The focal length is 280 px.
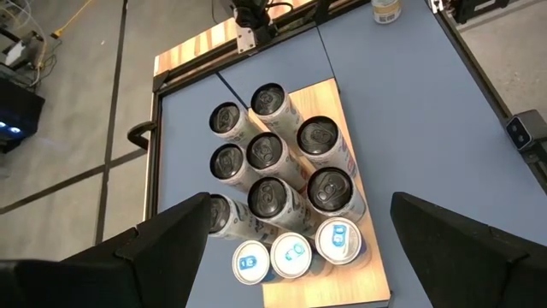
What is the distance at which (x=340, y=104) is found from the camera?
53.1cm

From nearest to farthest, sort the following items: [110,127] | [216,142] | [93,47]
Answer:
[216,142] → [110,127] → [93,47]

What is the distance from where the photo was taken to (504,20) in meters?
1.42

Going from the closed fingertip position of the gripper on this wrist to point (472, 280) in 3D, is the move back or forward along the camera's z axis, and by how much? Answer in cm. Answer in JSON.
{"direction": "back", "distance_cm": 4.1}

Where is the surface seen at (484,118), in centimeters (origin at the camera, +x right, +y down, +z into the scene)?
(35.5, -6.4, 46.6)

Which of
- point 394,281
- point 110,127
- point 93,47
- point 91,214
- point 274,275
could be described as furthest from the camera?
point 93,47

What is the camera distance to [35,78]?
3146 millimetres

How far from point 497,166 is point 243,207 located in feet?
1.32

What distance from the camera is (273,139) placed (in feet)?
1.22

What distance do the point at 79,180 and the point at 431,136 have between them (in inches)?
97.80

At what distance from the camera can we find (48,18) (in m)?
3.80

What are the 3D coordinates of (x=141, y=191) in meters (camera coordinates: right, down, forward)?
(-0.901, 0.236, 1.841)

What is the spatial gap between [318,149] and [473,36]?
163.0 cm

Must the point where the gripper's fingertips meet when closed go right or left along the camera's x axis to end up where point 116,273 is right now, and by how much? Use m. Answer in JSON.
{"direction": "left", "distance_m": 0.041}

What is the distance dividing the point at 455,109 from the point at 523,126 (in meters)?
0.11

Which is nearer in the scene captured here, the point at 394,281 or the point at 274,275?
the point at 274,275

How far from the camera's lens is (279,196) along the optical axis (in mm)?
335

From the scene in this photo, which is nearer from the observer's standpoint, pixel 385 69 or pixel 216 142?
pixel 385 69

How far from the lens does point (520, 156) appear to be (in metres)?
0.43

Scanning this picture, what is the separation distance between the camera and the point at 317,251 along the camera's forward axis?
33.2 centimetres

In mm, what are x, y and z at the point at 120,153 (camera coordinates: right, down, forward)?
(-1184, -18, 2085)

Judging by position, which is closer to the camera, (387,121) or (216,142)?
(387,121)

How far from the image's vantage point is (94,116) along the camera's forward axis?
2417 millimetres

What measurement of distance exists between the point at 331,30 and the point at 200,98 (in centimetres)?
38.7

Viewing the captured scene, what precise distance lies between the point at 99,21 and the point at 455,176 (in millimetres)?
3902

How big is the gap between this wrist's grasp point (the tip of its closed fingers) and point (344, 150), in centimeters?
27.1

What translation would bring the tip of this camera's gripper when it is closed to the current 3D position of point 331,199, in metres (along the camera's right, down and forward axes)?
(0.052, 0.030, 0.203)
